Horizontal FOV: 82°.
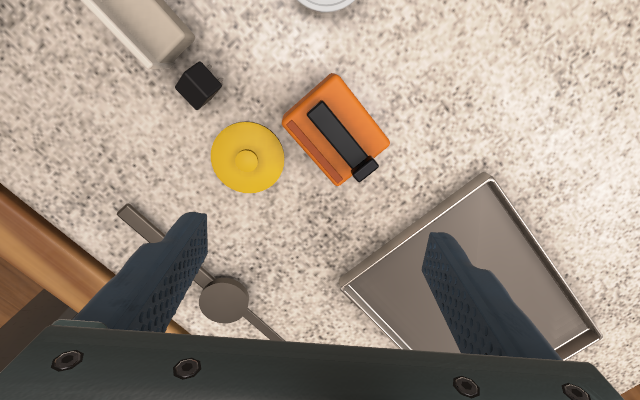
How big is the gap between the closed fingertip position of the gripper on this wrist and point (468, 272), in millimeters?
63

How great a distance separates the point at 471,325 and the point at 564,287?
0.555m

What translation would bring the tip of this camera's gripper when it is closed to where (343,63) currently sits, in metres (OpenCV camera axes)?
(0.029, -0.184, 0.284)

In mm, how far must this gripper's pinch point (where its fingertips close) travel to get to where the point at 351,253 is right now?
384

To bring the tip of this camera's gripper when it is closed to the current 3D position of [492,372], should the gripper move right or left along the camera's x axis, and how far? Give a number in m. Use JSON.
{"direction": "right", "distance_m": 0.034}

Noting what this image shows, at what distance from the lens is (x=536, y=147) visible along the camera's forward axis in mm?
498

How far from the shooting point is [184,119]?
459 mm

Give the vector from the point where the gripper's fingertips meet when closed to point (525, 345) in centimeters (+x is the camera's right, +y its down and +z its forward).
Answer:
(5.5, 2.0, -6.6)

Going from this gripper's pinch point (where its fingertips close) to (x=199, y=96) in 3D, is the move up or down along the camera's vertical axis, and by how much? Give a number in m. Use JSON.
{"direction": "up", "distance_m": 0.134}

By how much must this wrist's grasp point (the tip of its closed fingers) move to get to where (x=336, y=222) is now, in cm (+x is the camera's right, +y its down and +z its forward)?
(2.4, 1.3, 35.8)

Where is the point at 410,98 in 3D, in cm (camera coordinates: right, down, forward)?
(11.4, -12.8, 46.5)

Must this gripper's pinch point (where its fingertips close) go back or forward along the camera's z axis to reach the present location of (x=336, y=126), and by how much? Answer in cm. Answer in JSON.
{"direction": "forward", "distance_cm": 23.7}

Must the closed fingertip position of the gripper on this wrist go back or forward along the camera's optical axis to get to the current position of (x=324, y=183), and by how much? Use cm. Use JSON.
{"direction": "forward", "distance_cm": 33.6}

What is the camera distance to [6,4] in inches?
15.96

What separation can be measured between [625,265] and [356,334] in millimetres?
432

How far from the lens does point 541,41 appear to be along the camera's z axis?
450 mm

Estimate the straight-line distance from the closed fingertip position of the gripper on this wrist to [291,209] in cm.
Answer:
34.9

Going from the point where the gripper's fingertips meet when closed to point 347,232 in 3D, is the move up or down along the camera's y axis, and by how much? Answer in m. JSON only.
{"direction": "down", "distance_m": 0.028}

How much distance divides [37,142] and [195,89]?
0.742 ft

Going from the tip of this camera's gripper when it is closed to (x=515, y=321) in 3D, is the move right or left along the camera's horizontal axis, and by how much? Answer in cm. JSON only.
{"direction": "right", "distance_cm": 5.7}
